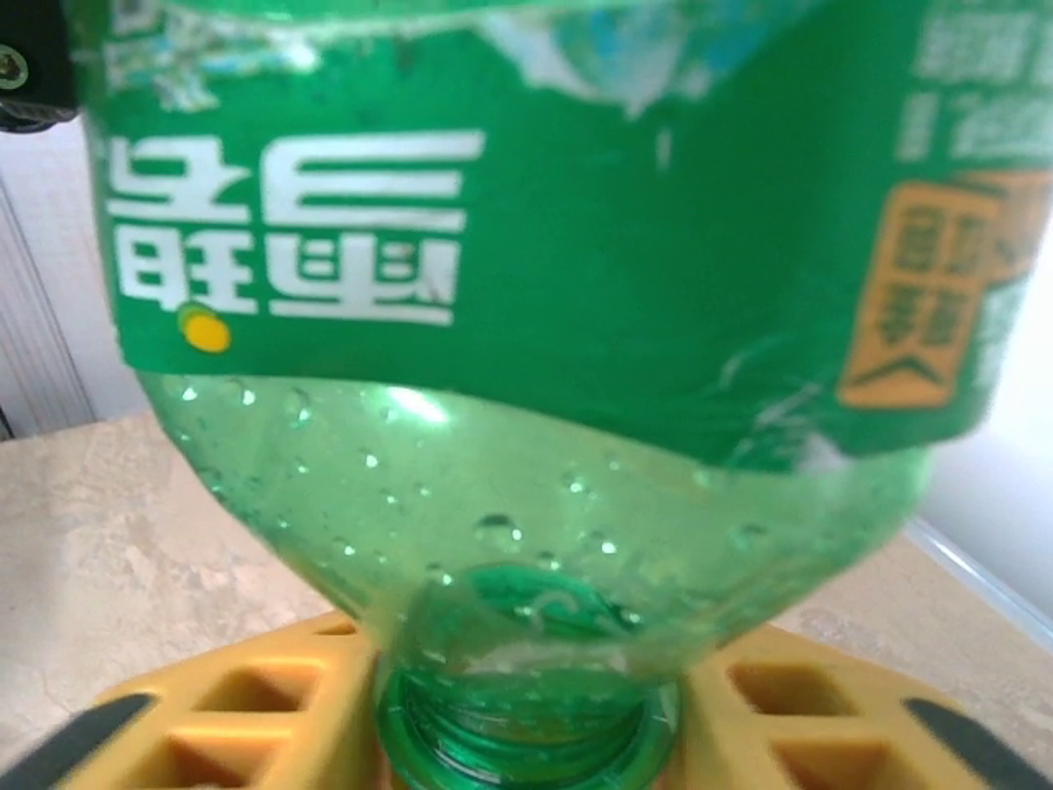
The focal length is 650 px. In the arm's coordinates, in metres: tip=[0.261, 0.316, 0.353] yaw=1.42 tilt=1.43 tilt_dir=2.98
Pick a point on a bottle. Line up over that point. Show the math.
Bottle: pixel (568, 321)
Going straight down, the gripper lands: below the picture
Gap right in the picture ≈ -0.002 m
Gap up in the picture ≈ -0.012 m, ignoring height (the point only appears above the landing spot because of the viewpoint)
Picture right, in the arm's axes = (cos(yaw), sin(yaw)) = (cos(1.42), sin(1.42)) = (0.150, 0.989)
Picture up, in the arm's axes = (-sin(yaw), cos(yaw)) = (-0.989, 0.150)
Move = gap right × picture right + gap up × picture up = -0.002 × (0.150, 0.989) + (-0.012) × (-0.989, 0.150) = (0.012, -0.004) m
Target = tip + move = (0.261, 0.316) + (0.012, -0.004) = (0.273, 0.312) m
Length of the move = √(0.012² + (-0.004)²) = 0.013 m
Lined up before the move (within 0.02 m)? 0.013 < 0.02, so yes
